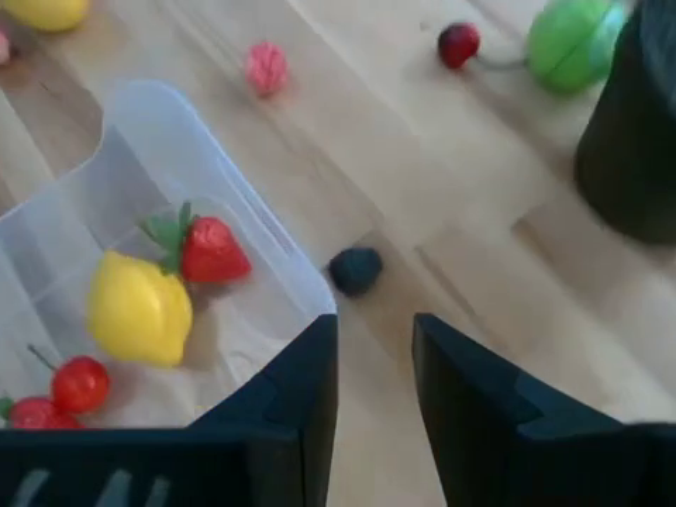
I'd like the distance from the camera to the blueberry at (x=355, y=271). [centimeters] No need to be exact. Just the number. 23
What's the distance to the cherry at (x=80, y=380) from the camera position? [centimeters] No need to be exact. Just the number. 21
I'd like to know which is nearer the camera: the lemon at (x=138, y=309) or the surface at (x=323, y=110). lemon at (x=138, y=309)
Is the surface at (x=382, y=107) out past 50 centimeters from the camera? No
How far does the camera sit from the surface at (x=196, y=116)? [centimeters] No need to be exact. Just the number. 28
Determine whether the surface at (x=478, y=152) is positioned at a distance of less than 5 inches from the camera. No
